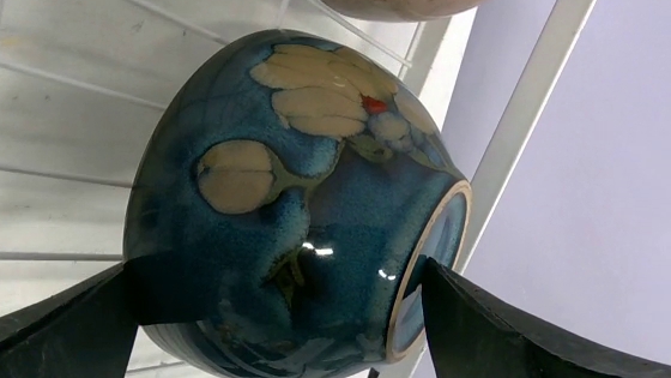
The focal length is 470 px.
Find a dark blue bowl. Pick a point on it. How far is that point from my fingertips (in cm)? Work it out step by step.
Where the fingertips would meet: pixel (279, 273), depth ≈ 14.9 cm
Dark blue bowl: pixel (300, 190), depth ≈ 11.0 cm
Forward = object depth − fingertip depth = 11.0 − 14.9 = -3.9 cm
Right of the fingertips ≈ 0.6 cm
Down from the fingertips ≈ -2.4 cm
Distance = √(forward² + right² + down²) = √((-3.9)² + 0.6² + (-2.4)²) = 4.6 cm
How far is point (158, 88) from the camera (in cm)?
19.2
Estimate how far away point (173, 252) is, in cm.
11.6
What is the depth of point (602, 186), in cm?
33.0
